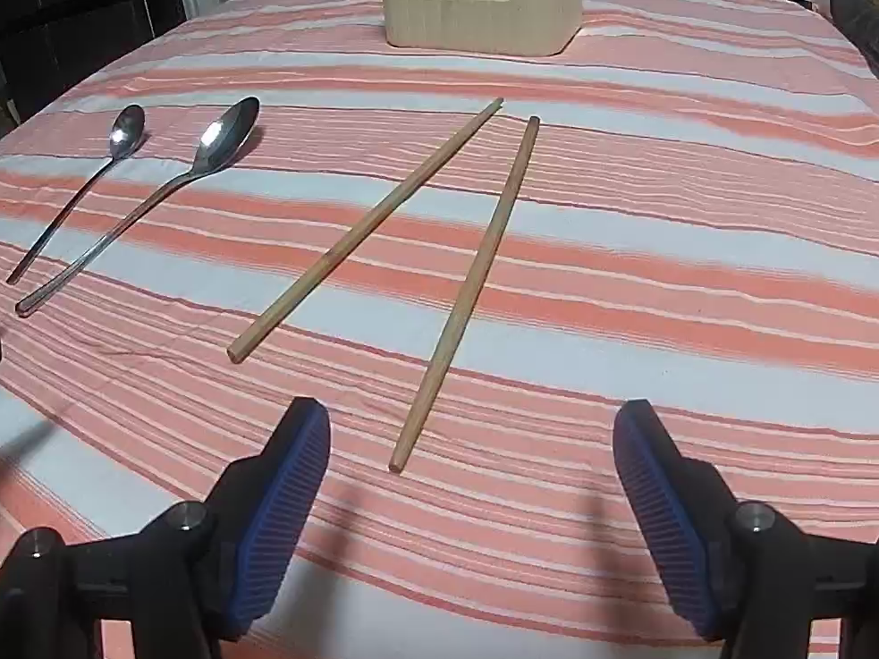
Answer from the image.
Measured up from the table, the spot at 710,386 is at 0.0 centimetres.
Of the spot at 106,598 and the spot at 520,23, the spot at 106,598 is higher.
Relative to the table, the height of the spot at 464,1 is 4.3 centimetres.
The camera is 15.3 centimetres above the table.
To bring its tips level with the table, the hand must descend 4.1 centimetres.
